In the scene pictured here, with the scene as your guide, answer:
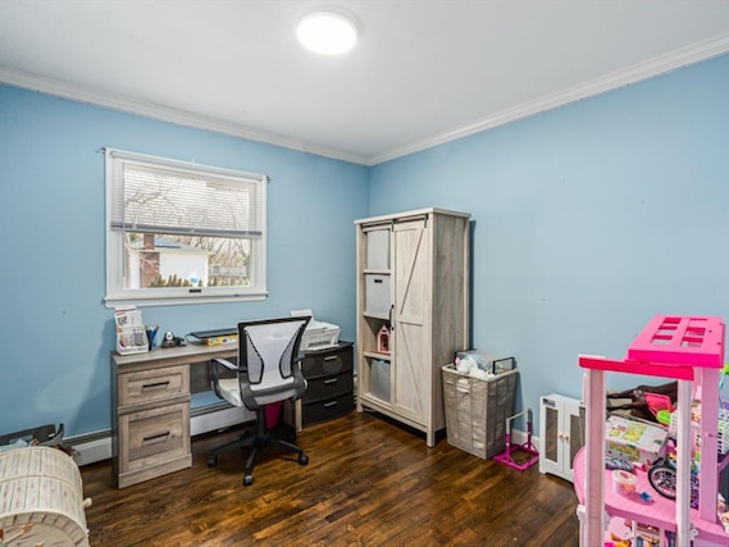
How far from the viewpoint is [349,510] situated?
2209 millimetres

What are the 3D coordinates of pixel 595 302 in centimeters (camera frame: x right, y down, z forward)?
(155, 20, 252)

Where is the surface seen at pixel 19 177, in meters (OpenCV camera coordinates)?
(-2.22, -0.62, 2.52)

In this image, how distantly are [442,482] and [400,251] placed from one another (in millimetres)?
1744

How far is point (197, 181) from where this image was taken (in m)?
3.25

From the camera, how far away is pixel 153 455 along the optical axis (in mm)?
2559

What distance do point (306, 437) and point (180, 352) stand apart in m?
1.23

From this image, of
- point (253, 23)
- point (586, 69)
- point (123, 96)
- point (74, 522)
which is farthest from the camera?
point (123, 96)

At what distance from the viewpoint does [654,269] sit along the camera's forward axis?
7.43ft

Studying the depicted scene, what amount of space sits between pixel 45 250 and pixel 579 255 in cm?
362

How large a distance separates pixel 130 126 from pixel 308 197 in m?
1.57

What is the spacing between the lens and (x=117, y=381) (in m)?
2.46

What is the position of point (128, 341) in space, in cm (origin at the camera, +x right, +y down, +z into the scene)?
(-163, 47, 268)

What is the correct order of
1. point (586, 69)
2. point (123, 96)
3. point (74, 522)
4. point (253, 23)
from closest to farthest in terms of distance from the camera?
point (74, 522) < point (253, 23) < point (586, 69) < point (123, 96)

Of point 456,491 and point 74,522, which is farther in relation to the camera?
point 456,491

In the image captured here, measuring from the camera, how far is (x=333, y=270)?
4.08m

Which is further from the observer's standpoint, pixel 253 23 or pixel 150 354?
pixel 150 354

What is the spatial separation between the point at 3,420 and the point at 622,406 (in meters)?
3.77

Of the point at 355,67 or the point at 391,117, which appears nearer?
the point at 355,67

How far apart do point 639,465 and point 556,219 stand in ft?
6.18

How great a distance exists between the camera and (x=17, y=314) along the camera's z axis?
253 cm

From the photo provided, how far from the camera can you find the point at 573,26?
76.0 inches

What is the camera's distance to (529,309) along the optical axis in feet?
9.49
